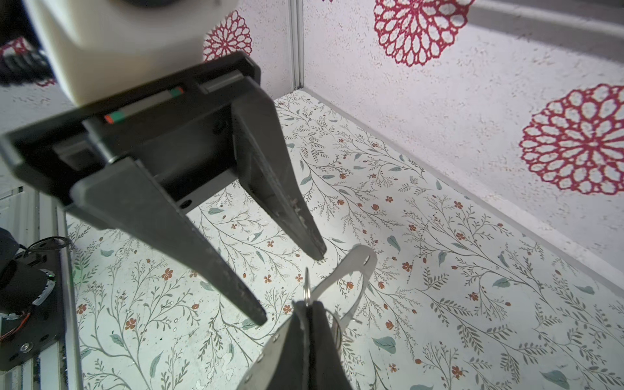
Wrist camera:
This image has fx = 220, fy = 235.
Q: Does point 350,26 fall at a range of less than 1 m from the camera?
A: yep
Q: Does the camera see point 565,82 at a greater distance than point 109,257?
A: nope
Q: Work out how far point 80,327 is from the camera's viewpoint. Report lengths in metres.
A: about 0.337 m
